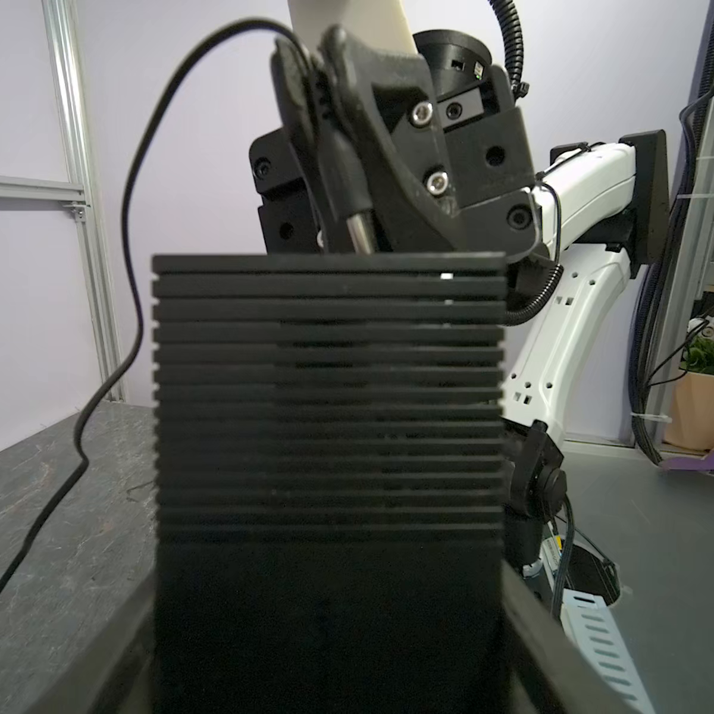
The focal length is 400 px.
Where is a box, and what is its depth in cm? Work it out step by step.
Pixel: (327, 433)
Endpoints: (155, 484), (503, 483)
Apparent size = sqrt((503 - 155)^2 + (484 - 483)^2) = 348 px
Actual size ≈ 5.8 cm
Distance = focal length * actual size / apparent size = 400 * 5.8 / 348 = 6.7 cm
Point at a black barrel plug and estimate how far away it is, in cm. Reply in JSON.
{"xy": [346, 185], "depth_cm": 8.2}
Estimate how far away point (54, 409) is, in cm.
78.3
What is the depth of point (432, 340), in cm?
6.6
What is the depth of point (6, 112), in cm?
65.9
